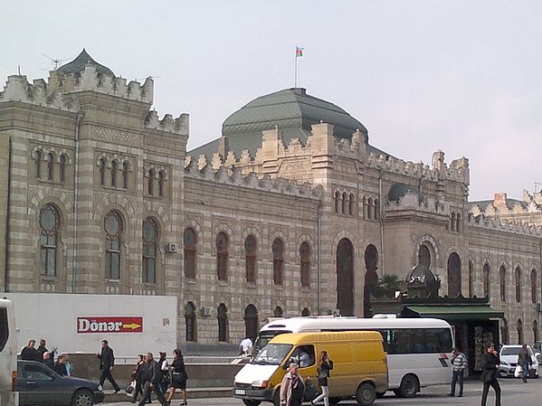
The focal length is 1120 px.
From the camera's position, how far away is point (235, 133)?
210ft

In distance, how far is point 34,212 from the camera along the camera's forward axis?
3969 cm

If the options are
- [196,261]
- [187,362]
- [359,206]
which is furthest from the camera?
[359,206]

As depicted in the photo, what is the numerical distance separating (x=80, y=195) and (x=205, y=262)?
32.7 ft

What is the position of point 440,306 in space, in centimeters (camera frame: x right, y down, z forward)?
(612, 373, 4053)

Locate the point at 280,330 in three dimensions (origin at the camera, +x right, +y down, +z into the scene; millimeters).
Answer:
(277, 3549, 31252)

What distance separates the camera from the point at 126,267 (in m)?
42.3

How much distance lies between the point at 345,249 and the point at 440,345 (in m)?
23.3

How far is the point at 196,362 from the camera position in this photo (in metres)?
40.4

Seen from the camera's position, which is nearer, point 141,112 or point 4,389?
point 4,389

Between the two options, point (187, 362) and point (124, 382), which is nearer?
point (124, 382)

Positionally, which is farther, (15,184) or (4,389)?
(15,184)

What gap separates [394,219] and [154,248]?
1953cm

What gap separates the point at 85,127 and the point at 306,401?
58.8ft

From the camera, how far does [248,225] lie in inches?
2068

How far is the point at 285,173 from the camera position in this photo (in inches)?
2286

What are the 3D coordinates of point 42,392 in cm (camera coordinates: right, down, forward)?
(-547, 456, 2710)

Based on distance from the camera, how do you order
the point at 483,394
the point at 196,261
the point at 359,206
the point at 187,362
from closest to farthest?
1. the point at 483,394
2. the point at 187,362
3. the point at 196,261
4. the point at 359,206

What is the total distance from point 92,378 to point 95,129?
36.2 feet

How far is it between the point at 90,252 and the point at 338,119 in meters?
25.8

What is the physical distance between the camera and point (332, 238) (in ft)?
186

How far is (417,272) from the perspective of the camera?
150 feet

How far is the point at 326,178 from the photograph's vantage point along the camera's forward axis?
185ft
